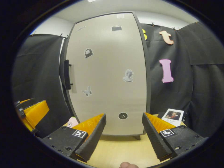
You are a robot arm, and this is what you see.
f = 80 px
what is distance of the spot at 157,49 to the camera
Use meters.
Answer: 0.636 meters
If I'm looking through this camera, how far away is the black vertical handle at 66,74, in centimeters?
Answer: 30.0 centimeters
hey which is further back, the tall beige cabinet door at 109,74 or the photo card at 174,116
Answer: The photo card
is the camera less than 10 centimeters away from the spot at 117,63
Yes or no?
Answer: No
